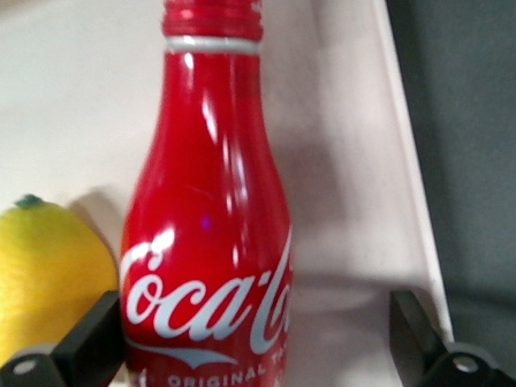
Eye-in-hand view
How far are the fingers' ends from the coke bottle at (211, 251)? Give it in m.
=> 0.047
